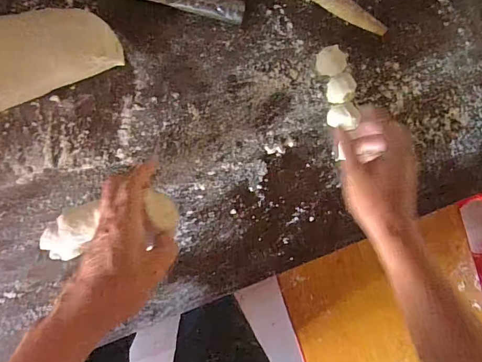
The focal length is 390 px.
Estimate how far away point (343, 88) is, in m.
0.54
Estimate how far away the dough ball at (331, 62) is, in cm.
54.5
